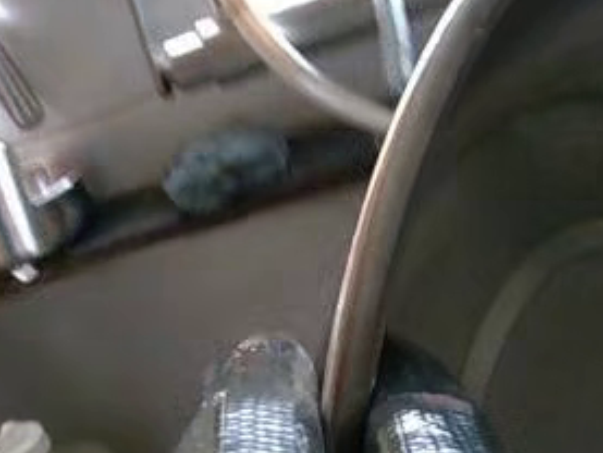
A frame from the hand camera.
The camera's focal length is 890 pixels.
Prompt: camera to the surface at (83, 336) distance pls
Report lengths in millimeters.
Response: Depth: 470 millimeters.

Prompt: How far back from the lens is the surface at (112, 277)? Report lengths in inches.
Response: The depth is 17.9 inches.

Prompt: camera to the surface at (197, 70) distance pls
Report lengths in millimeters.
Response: About 412 millimeters.

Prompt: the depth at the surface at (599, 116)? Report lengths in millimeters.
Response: Its depth is about 151 millimeters.

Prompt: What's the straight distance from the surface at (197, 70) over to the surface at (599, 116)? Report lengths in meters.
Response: Estimated: 0.285 meters.

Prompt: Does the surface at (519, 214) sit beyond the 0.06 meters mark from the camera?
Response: yes

